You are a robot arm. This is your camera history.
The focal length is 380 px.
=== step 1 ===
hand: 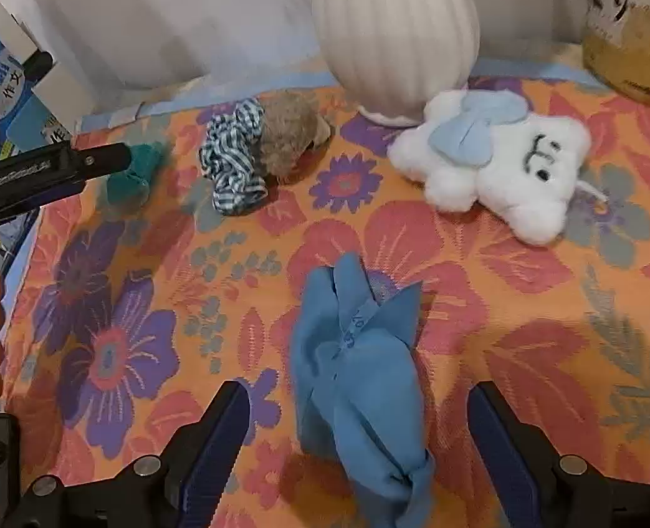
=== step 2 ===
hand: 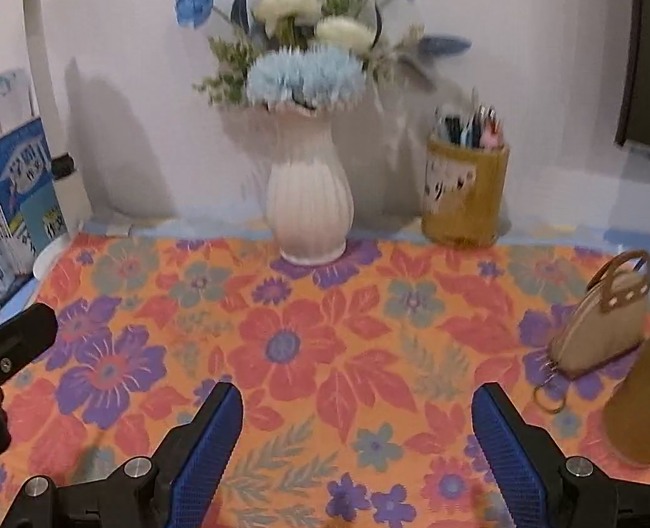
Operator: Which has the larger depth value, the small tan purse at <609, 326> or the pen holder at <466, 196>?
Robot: the pen holder
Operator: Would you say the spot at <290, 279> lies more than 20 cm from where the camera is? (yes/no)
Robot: yes
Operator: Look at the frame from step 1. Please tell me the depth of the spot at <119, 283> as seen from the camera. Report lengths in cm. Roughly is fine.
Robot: approximately 23 cm
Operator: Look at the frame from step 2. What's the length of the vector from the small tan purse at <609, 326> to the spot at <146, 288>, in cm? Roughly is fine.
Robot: approximately 44 cm
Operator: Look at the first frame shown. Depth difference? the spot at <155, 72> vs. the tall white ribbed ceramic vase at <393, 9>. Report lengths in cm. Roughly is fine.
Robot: approximately 21 cm
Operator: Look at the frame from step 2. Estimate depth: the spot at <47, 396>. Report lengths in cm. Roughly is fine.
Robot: approximately 26 cm
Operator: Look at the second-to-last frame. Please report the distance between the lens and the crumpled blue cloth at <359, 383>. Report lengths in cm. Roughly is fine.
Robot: approximately 13 cm
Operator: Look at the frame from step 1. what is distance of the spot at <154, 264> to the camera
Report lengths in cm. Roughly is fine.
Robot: approximately 23 cm
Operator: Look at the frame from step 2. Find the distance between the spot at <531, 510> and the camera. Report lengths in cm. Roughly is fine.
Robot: approximately 6 cm
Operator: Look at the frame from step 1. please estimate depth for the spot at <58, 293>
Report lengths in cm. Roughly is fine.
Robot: approximately 26 cm
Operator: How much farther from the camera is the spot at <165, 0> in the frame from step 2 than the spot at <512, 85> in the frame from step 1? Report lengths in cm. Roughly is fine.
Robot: 15 cm
